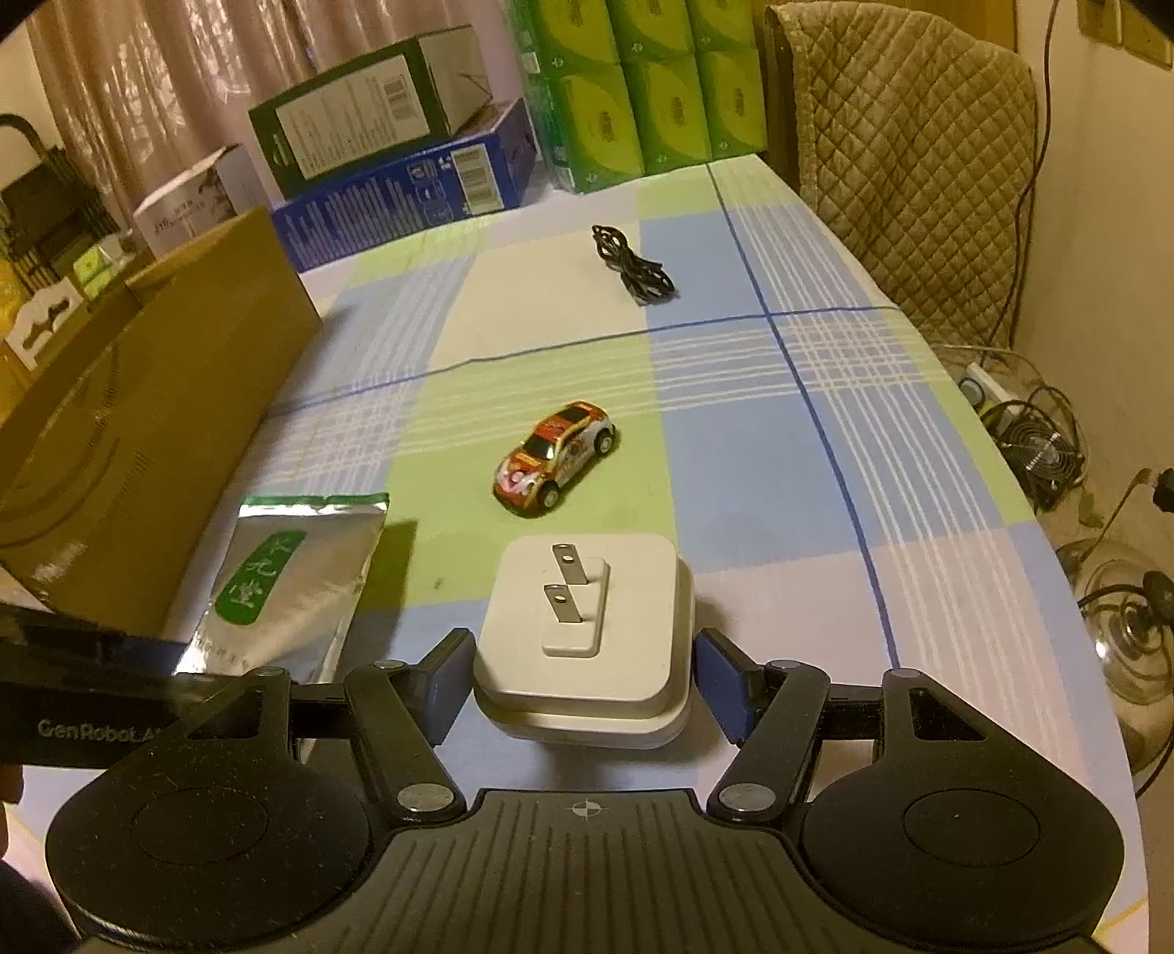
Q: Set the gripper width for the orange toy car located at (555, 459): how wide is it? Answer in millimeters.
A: ~31 millimeters
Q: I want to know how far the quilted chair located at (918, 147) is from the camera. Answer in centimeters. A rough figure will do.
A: ~51 centimeters
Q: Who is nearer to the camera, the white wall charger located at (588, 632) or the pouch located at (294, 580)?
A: the white wall charger
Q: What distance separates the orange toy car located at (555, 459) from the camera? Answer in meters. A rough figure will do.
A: ~0.24 meters
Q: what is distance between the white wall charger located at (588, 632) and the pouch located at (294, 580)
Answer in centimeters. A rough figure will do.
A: ~13 centimeters
